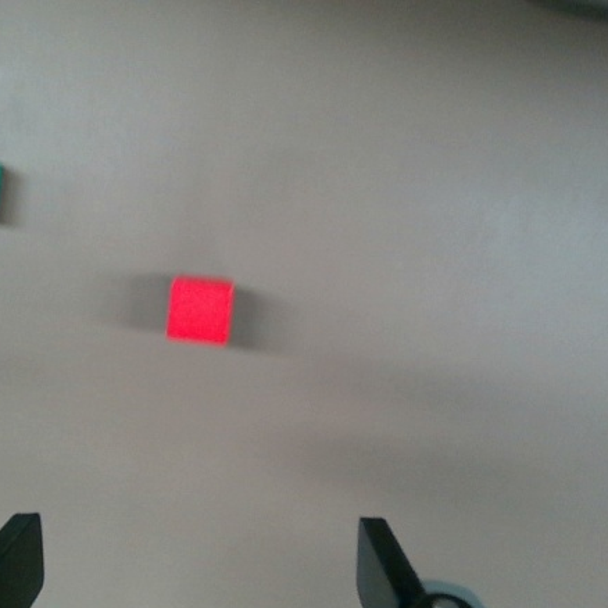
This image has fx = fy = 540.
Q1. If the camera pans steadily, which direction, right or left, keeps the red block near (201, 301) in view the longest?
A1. left

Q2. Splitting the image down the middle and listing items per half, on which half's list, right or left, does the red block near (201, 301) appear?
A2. left

